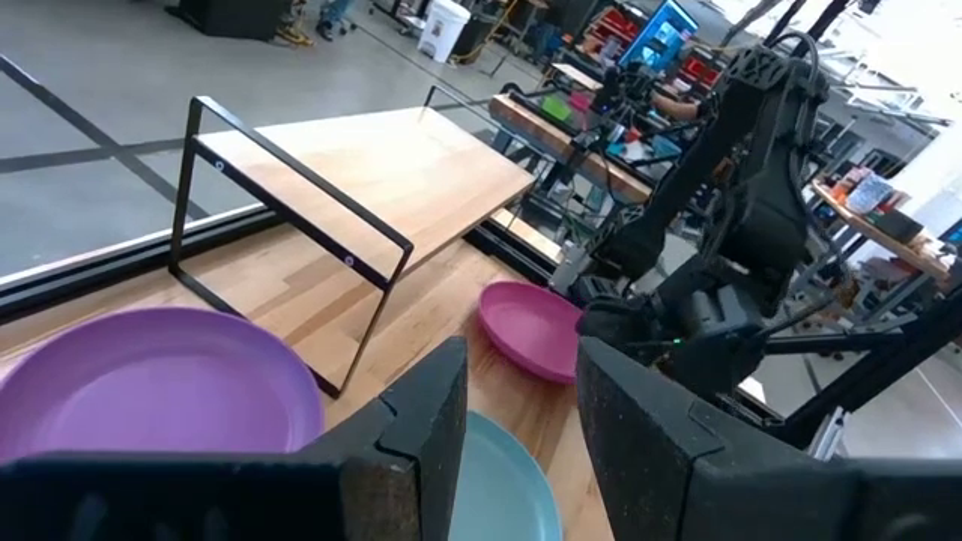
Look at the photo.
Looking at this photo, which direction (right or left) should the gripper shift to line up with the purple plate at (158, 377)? left
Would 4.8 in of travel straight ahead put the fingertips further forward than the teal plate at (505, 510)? no
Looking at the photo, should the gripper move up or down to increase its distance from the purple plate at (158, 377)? up
